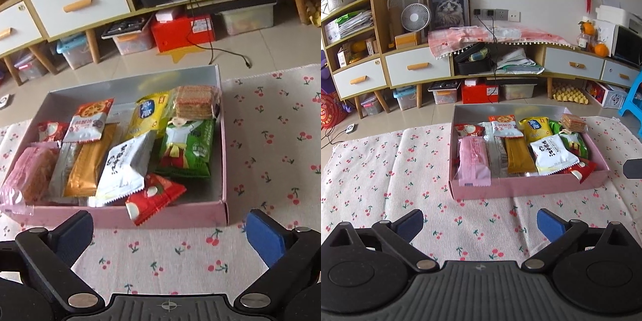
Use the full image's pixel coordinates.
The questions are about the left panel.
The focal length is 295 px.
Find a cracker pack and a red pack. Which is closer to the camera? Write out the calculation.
Cracker pack: pixel (195, 101), depth ≈ 28.4 cm
Red pack: pixel (153, 197), depth ≈ 23.8 cm
Comparison: 23.8 < 28.4
Closer to the camera: red pack
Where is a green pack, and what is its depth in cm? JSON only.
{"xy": [189, 148], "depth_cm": 27.4}
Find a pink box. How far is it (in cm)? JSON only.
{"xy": [181, 216], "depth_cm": 24.9}
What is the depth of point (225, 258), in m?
0.240
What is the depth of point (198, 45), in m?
1.074
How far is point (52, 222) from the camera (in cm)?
29.3
